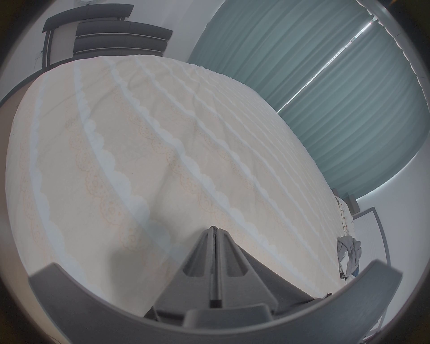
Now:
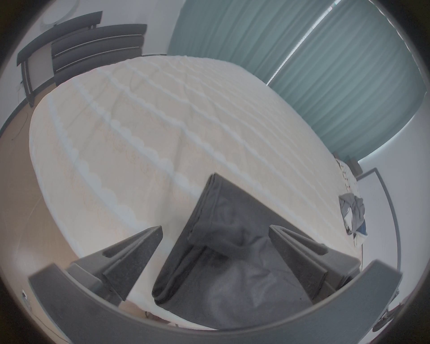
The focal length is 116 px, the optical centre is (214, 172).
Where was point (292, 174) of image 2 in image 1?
[300, 220]
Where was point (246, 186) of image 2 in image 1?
[250, 243]
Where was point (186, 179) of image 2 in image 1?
[166, 235]
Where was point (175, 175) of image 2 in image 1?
[150, 227]
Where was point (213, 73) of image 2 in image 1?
[228, 91]
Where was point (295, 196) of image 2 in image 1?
[301, 248]
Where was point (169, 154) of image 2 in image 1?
[148, 190]
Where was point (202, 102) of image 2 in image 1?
[211, 119]
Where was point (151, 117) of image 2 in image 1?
[139, 126]
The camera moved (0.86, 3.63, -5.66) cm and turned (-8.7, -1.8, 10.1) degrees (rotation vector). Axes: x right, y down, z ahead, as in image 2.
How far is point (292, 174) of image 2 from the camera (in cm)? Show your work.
Same point in image 1: (300, 220)
Lens distortion: too large to triangulate
Depth: about 28.7 cm
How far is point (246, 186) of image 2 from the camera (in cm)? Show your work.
Same point in image 1: (250, 243)
Lens distortion: too large to triangulate
Depth: about 19.5 cm
